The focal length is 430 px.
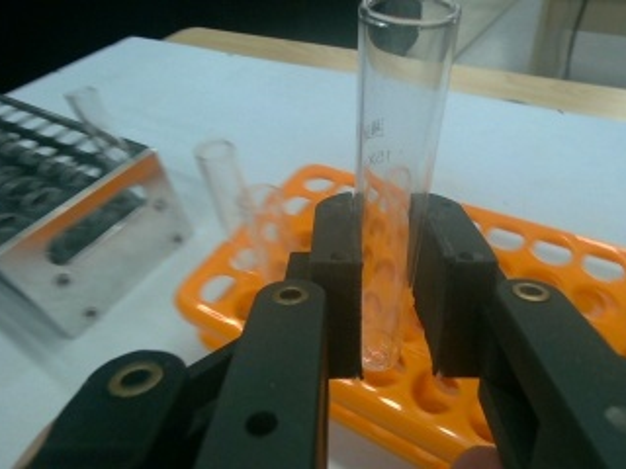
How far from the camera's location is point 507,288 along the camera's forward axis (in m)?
0.073

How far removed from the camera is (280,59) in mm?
567

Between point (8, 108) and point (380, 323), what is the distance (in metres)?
0.362

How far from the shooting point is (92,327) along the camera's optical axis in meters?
0.270

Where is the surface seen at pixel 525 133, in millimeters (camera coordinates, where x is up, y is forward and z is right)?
(84, 340, 178)

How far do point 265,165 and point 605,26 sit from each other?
4.561 feet

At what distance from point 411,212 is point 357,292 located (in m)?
0.019

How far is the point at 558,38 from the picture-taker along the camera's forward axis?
4.323 feet

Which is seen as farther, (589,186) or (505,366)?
(589,186)

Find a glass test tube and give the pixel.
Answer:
[400, 147]

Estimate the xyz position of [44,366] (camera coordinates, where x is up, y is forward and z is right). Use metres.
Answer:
(-0.075, 0.255, -0.152)

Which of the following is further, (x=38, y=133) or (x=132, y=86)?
(x=132, y=86)

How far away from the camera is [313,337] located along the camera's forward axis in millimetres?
64

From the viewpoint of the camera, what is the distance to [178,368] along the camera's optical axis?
0.064 m

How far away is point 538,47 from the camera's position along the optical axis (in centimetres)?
139.3

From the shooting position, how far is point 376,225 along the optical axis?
0.085 meters

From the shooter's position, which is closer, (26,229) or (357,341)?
(357,341)
